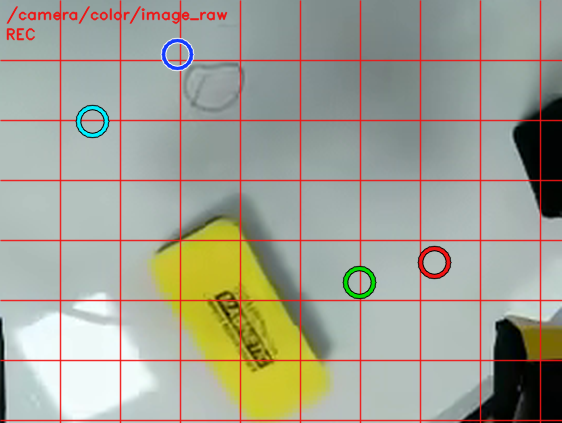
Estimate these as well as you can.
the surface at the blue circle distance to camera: 231 millimeters
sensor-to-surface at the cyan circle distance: 224 millimeters
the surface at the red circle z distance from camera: 259 millimeters
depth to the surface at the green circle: 251 millimeters
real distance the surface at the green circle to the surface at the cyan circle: 178 millimeters
